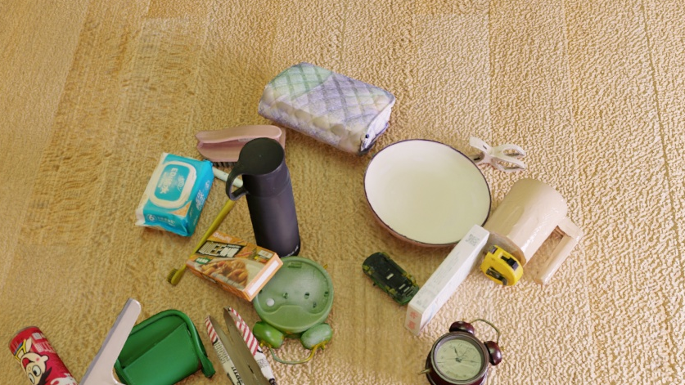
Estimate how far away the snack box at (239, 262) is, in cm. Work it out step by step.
Opposite edges: (200, 247), (268, 281)
Real size ~ 11.2 cm
Size in the image = sqrt((268 - 200)**2 + (281 - 247)**2) = 76 px
Focal length ~ 750 px
Depth = focal length * real size / size in the image = 750 * 11.2 / 76 = 110.5 cm
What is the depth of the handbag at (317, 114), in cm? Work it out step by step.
Opposite edges: (266, 85), (387, 128)
Real size ~ 20.8 cm
Size in the image = sqrt((387 - 266)**2 + (128 - 85)**2) = 128 px
Depth = focal length * real size / size in the image = 750 * 20.8 / 128 = 121.9 cm
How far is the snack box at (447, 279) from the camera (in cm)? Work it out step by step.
Opposite edges: (487, 230), (406, 327)
Real size ~ 17.7 cm
Size in the image = sqrt((487 - 406)**2 + (327 - 230)**2) = 126 px
Depth = focal length * real size / size in the image = 750 * 17.7 / 126 = 105.4 cm
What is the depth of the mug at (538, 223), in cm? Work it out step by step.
Opposite edges: (539, 180), (488, 250)
Real size ~ 12.3 cm
Size in the image = sqrt((539 - 488)**2 + (250 - 180)**2) = 87 px
Depth = focal length * real size / size in the image = 750 * 12.3 / 87 = 106.0 cm
